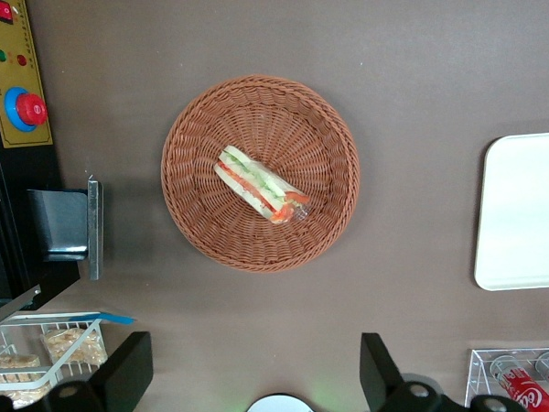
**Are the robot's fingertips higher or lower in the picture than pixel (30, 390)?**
The robot's fingertips are higher in the picture.

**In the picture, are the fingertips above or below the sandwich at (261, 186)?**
In the picture, the fingertips are below the sandwich at (261, 186).

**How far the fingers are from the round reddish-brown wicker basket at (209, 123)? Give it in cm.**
44.0 cm in a straight line.

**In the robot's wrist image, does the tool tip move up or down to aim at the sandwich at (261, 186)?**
That's a move up.

